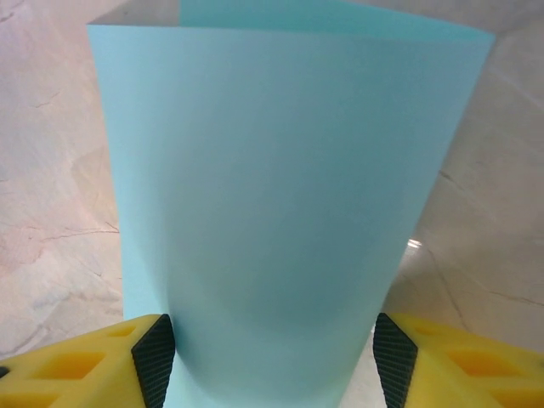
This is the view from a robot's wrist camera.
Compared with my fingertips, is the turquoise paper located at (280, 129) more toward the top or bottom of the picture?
top

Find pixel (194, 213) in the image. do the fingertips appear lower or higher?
lower

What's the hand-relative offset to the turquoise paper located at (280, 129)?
right 0.1 inches / up 2.2 inches / forward 0.2 inches

